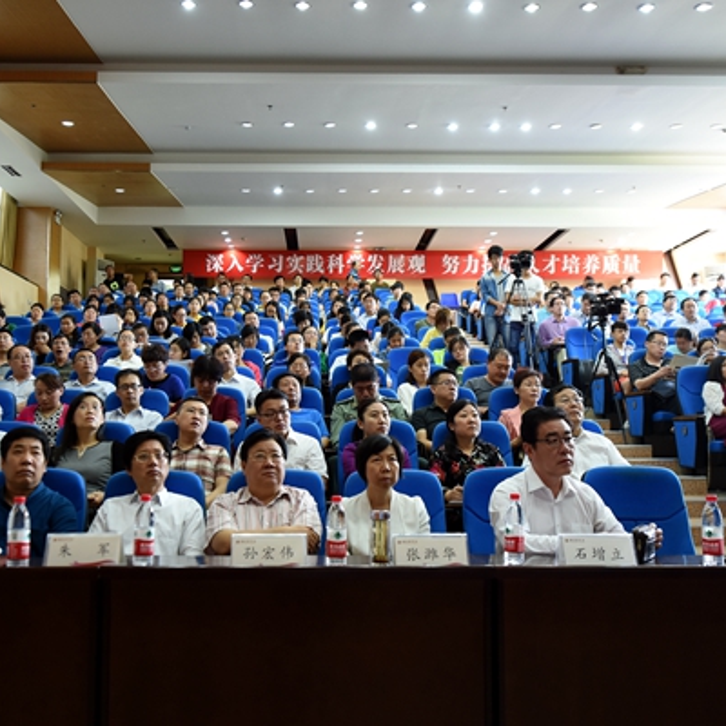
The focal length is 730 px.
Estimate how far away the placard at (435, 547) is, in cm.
229.6
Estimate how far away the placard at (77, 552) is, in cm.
209.1
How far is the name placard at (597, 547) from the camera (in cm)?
209.1
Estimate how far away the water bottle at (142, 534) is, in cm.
234.0
